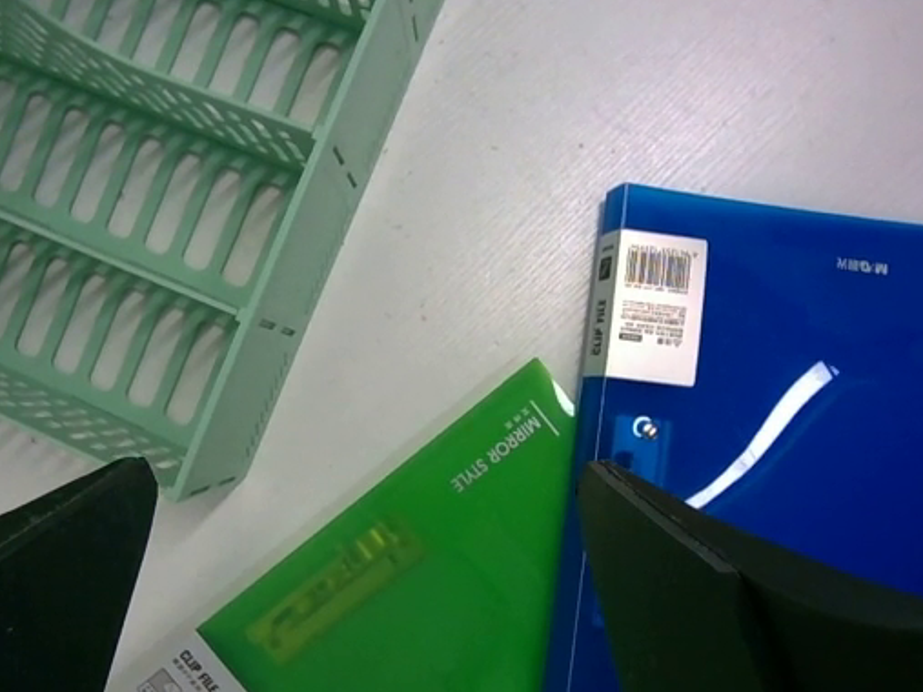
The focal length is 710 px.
Prompt: How far forward of the tool tip is the blue folder @ <787, 354>, along the tool axis, in meters? Round it.
Response: 0.14

Prompt: How far in front of the end effector tip, along its axis, is the green file @ <386, 663>, in meters? Round it.
Response: 0.04

Prompt: Is the blue folder @ <787, 354> on the gripper's right or left side?
Response: right

